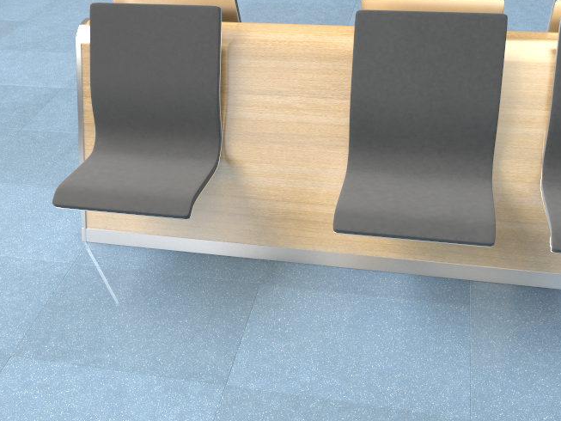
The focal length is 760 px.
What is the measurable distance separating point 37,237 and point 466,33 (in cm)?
183

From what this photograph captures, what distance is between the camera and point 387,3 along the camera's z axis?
2.71m

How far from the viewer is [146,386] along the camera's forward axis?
7.85ft

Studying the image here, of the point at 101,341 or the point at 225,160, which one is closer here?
the point at 101,341

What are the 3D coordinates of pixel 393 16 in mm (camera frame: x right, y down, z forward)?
(377, -644, 2527)

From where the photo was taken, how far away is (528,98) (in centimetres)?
257

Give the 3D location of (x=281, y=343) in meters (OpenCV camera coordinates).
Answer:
(0.00, 0.44, 2.53)

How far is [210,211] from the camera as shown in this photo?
2896mm

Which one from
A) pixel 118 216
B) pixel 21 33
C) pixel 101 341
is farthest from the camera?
pixel 21 33

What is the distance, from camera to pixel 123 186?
259 cm

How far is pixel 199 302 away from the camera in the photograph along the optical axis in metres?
2.71

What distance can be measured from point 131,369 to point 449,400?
3.27 feet

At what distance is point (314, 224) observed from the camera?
9.27ft

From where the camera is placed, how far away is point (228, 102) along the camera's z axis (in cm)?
277

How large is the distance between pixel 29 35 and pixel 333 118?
2995 mm

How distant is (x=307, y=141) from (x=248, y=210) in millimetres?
347

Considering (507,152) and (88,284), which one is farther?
(88,284)

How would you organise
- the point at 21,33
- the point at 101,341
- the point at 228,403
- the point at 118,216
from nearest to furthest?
the point at 228,403, the point at 101,341, the point at 118,216, the point at 21,33

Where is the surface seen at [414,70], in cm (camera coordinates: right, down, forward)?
(45, -47, 255)

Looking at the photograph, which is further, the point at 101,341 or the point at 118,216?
the point at 118,216

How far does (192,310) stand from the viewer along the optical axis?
268cm

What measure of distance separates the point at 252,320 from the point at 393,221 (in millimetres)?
615

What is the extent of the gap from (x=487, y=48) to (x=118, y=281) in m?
1.54
